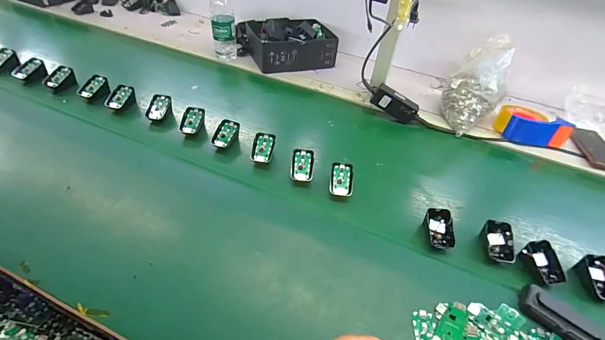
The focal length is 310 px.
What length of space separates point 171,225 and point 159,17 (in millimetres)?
1024

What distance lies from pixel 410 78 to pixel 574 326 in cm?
70.3

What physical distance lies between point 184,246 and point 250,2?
94.0 cm

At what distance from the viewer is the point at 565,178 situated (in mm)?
750

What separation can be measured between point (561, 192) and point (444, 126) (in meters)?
0.31

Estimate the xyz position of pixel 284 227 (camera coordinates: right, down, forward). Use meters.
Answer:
(-0.031, 0.100, 0.535)

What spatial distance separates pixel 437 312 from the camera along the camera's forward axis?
453mm

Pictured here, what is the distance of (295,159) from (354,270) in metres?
0.24

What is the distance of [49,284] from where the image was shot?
0.45 metres

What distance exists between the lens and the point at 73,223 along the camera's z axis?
0.51 m

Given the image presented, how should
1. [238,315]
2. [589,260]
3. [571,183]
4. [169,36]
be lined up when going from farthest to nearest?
[169,36], [571,183], [589,260], [238,315]

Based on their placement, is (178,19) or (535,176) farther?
(178,19)

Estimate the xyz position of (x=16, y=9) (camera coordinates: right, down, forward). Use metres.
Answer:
(-1.201, -0.676, 1.297)

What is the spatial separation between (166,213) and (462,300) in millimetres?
498

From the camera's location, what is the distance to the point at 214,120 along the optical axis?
0.75 metres

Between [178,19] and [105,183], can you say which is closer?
[105,183]

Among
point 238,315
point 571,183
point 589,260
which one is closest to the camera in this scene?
point 238,315

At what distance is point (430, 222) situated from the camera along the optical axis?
553 mm

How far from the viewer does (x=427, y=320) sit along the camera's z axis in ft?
1.46

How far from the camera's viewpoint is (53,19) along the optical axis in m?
1.18

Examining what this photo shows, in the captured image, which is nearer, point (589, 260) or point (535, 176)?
point (589, 260)

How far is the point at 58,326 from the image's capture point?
0.49 meters

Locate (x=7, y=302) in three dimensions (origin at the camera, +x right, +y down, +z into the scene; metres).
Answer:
(-0.493, 0.222, 0.517)
